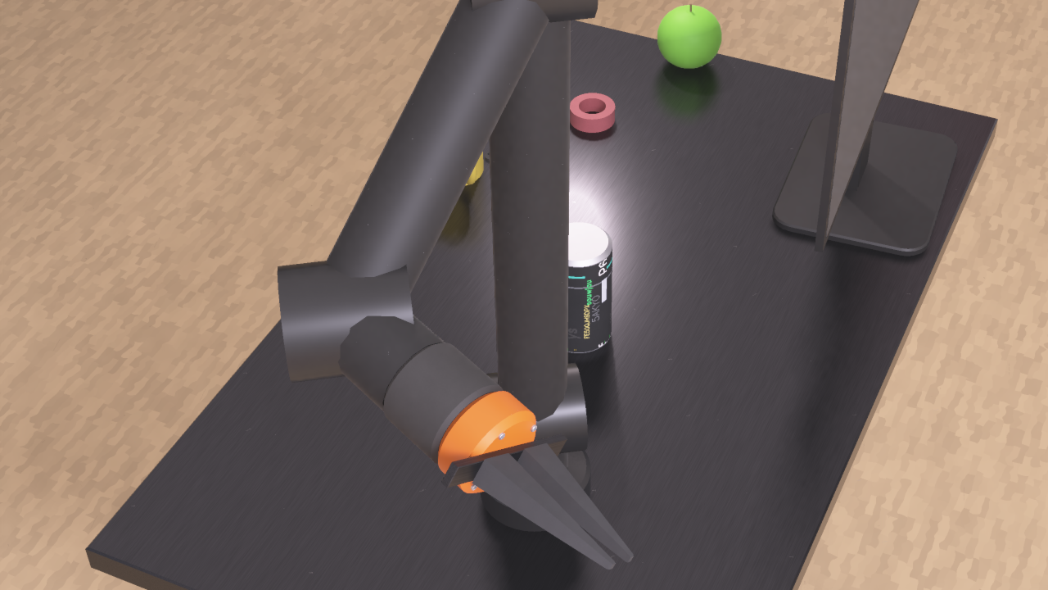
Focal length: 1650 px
Input: Of the monitor @ <889, 158> and the can @ <589, 288>, is the latter farther from the camera? Format: JSON
Output: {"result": false}
Input: How far away does pixel <717, 47> sit from the point where this was shot in m? Format: JSON
Output: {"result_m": 1.99}
Input: From where this photo was taken, how far away is pixel <729, 477> in m? Format: JSON
Output: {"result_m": 1.52}
Input: Am I right that pixel <100, 68> is closer to the camera than pixel <948, 142>, or not? Format: JSON
Output: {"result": false}
Input: Taking depth into account, what's the distance between the monitor @ <889, 158> and the can @ <589, 288> in m? Format: JSON
Output: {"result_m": 0.47}
Input: Along the viewing direction, how far away is pixel <435, 54> in m? Format: JSON
Output: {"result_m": 1.09}
Input: Next: pixel <666, 48> or pixel <426, 55>, which is closer to the camera? Format: JSON
Output: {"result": "pixel <666, 48>"}
Input: Please give distance of pixel <435, 54> from pixel <100, 68>. (Unit: m) Format: JSON
Output: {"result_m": 2.38}
